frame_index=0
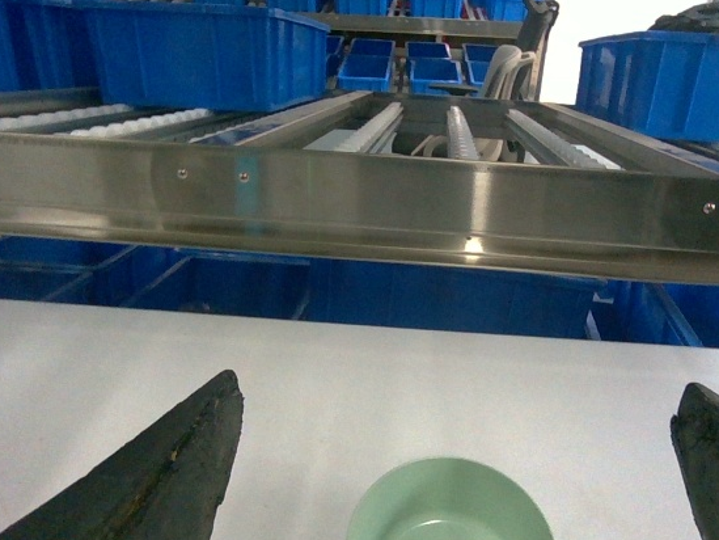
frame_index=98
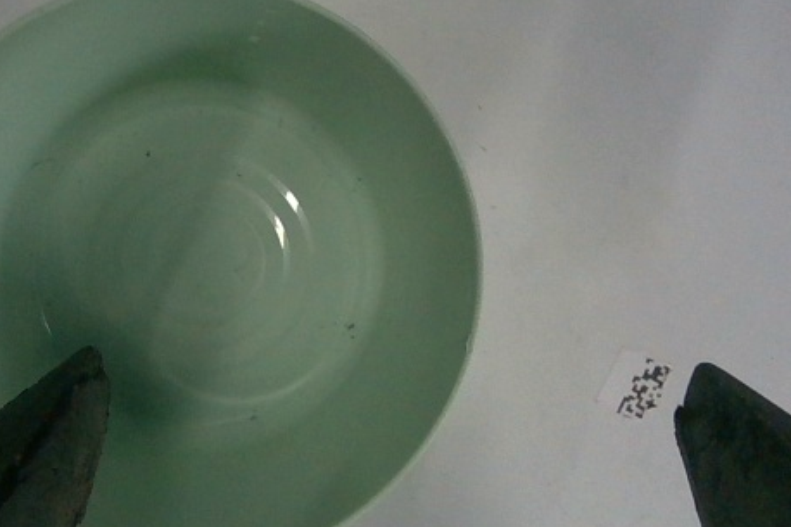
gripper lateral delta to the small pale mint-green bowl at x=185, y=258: 4.9 centimetres left
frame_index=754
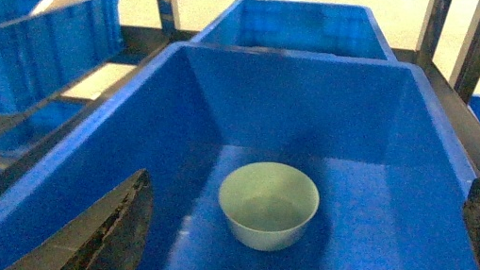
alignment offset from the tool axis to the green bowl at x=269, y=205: 2.1 centimetres left / 30.1 centimetres down
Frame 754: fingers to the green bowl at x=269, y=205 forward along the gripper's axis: 28.5 centimetres
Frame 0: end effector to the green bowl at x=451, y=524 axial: 14.0 centimetres
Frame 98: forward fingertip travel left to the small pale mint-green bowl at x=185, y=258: 7.3 centimetres
